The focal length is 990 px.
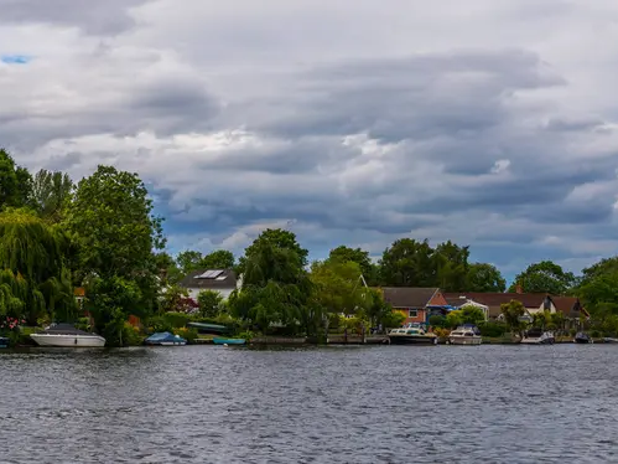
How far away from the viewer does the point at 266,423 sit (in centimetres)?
4133

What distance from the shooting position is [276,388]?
56669 millimetres

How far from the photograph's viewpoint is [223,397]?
5139 centimetres

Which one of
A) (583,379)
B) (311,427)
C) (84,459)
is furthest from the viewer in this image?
(583,379)

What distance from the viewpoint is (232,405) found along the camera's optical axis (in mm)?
48084

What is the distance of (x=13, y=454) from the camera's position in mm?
31764

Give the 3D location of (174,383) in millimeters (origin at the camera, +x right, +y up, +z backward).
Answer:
(-7893, -8873, -57910)

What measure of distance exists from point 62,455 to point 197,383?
87.9 ft

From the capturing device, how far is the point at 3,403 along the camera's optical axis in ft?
147

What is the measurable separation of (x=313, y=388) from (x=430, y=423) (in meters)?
15.8

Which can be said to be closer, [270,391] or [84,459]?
[84,459]

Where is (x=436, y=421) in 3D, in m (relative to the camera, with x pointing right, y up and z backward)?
(5.54, -8.20, -43.13)

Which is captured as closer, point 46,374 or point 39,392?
point 39,392

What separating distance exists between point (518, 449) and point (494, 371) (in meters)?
42.9

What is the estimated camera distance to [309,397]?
2056 inches

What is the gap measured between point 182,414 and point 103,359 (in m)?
34.5

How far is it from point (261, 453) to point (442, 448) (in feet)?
21.5

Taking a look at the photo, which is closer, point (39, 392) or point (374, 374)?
point (39, 392)

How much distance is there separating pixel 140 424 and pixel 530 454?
15474mm

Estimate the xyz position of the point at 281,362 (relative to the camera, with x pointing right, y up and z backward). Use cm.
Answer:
(-219, -1049, -7960)

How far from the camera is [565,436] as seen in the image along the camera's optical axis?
1530 inches

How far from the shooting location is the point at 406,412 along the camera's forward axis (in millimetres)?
46244

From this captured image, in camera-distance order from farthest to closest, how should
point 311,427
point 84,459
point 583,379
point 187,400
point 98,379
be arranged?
point 583,379
point 98,379
point 187,400
point 311,427
point 84,459
